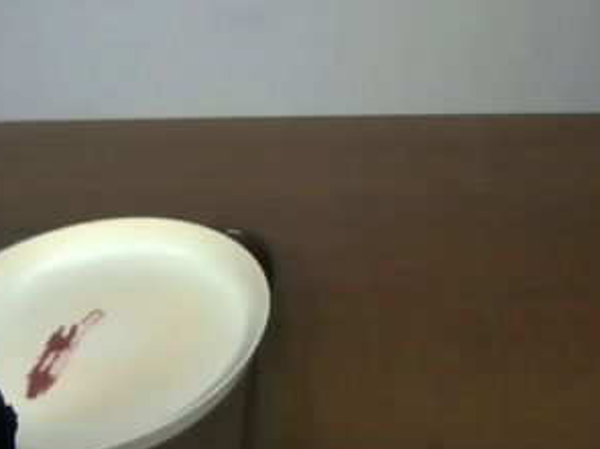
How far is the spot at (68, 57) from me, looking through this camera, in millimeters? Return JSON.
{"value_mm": 612}
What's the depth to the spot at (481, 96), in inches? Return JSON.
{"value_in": 23.9}
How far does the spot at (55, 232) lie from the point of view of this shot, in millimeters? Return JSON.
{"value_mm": 425}
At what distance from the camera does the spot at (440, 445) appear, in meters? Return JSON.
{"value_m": 0.301}
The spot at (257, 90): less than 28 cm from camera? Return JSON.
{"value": false}
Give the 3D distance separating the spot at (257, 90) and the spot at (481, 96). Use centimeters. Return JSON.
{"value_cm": 21.0}
